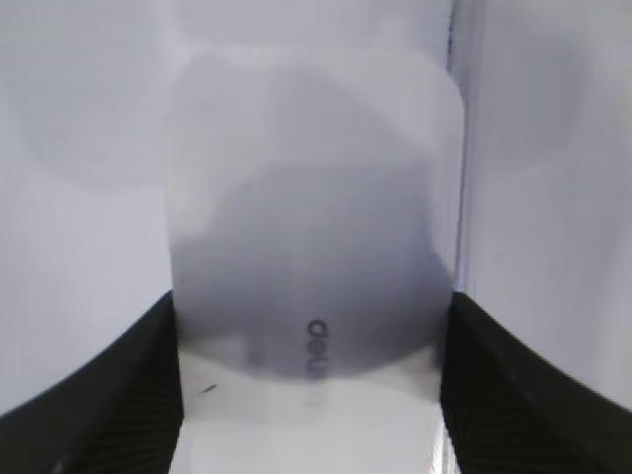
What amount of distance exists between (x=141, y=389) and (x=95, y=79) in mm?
202

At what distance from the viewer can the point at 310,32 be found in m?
0.267

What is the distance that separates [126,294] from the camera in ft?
0.822

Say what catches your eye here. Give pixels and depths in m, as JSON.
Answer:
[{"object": "eraser", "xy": [310, 197], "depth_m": 0.099}]

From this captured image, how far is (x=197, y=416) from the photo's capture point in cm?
11.2

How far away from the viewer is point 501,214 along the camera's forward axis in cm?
30.7

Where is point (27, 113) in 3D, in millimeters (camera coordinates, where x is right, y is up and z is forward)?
(-140, 51, 234)

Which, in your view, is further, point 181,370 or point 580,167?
point 580,167

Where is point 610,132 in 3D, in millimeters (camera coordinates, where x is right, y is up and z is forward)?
(194, 57, 323)

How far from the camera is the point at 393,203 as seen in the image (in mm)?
100

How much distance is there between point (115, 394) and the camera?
0.246 feet

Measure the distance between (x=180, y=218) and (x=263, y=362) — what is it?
0.037 metres

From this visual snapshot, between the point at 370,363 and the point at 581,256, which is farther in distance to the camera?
the point at 581,256

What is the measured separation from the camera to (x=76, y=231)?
24.3 centimetres

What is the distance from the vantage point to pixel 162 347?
0.305 ft

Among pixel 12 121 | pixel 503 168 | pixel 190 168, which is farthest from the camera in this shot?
pixel 503 168

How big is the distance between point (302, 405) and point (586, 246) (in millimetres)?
282

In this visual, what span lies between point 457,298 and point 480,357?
22 mm
